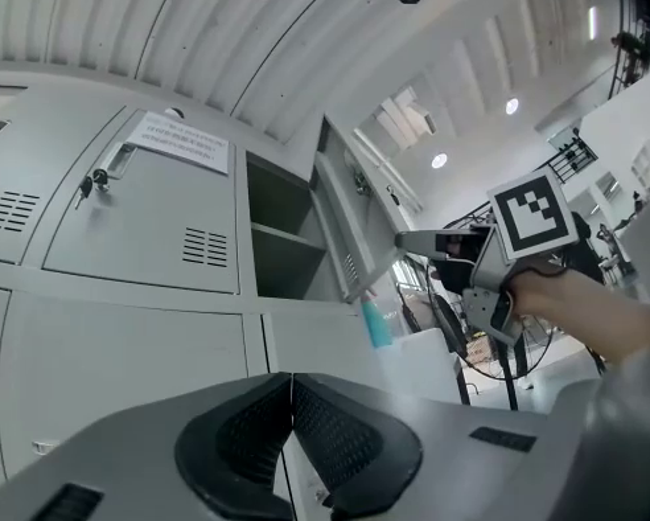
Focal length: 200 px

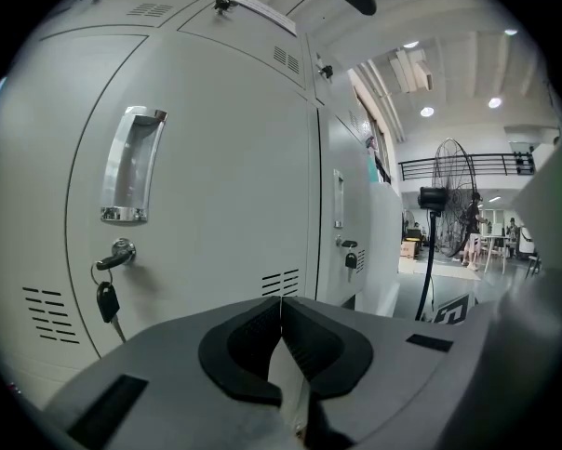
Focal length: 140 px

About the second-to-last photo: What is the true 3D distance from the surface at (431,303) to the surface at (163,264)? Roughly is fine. 88 inches.
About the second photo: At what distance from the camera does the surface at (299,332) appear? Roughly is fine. 3 inches.
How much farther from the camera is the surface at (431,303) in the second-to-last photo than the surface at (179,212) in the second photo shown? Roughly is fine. 73 inches.
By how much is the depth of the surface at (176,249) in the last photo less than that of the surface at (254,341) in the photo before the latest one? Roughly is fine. 6 inches.
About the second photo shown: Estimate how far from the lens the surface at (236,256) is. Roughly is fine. 6 inches.
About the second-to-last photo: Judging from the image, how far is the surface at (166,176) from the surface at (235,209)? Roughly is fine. 6 inches.
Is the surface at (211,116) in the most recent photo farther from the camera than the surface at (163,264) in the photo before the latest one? No.
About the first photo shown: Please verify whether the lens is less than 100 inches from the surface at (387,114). No.
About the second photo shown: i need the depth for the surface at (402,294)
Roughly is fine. 57 inches.
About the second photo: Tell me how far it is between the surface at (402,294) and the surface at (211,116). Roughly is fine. 96 inches.
